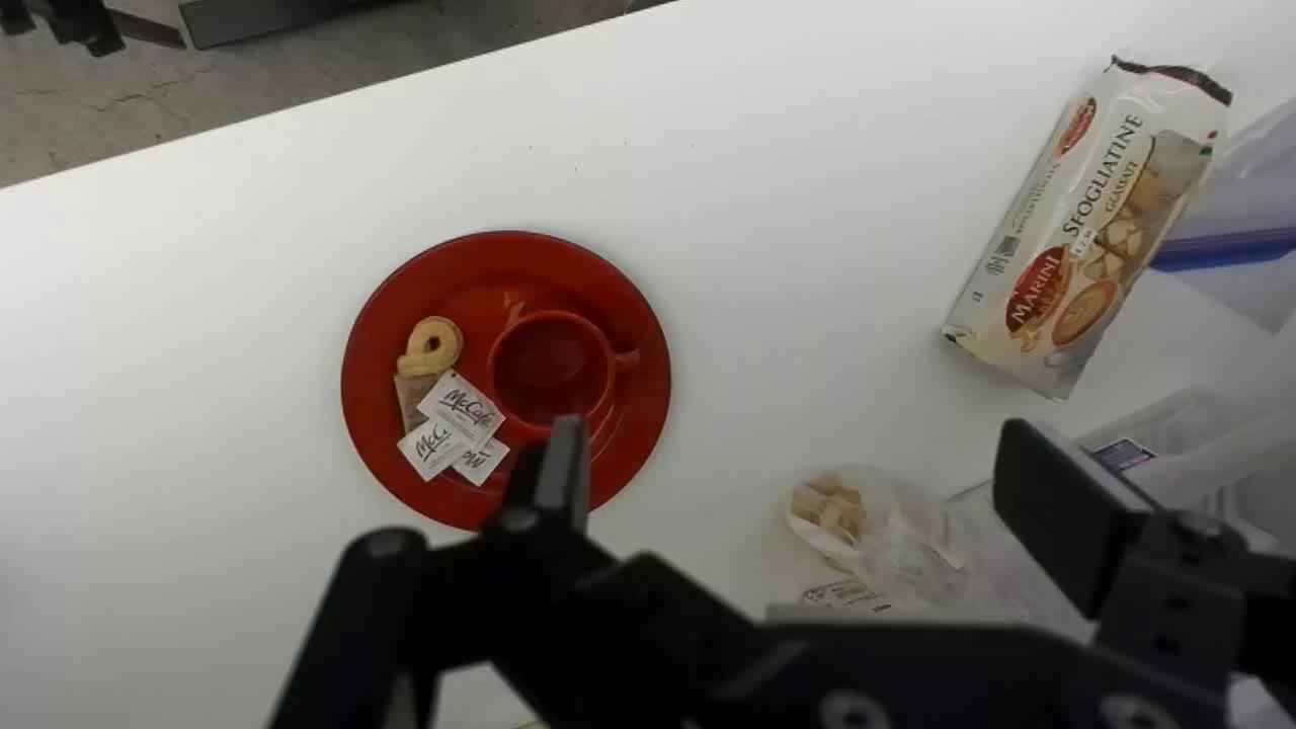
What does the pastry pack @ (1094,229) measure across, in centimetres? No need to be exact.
Around 12 centimetres, I'd say.
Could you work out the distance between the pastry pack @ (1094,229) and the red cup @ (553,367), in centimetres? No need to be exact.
I get 45 centimetres.
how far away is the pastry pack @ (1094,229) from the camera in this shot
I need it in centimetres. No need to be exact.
I'd say 59 centimetres.
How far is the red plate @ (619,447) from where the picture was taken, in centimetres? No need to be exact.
63 centimetres from the camera.
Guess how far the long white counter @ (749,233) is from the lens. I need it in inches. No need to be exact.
24 inches from the camera.
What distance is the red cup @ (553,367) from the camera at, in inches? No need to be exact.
Somewhere near 23 inches.
